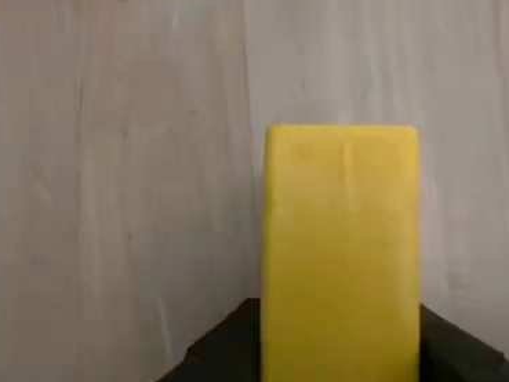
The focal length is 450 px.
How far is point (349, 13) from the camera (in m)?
0.11
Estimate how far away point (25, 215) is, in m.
0.10
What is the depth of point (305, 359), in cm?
7.7
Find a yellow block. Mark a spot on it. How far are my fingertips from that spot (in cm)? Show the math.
Where the fingertips would meet: pixel (339, 315), depth ≈ 10.9 cm
Yellow block: pixel (341, 277), depth ≈ 7.8 cm
Ahead = object depth - fingertip depth = 7.8 - 10.9 = -3.1 cm
Right of the fingertips ≈ -0.3 cm
Down from the fingertips ≈ -1.2 cm
Straight-line distance = √(ahead² + right² + down²) = √((-3.1)² + (-0.3)² + (-1.2)²) = 3.3 cm
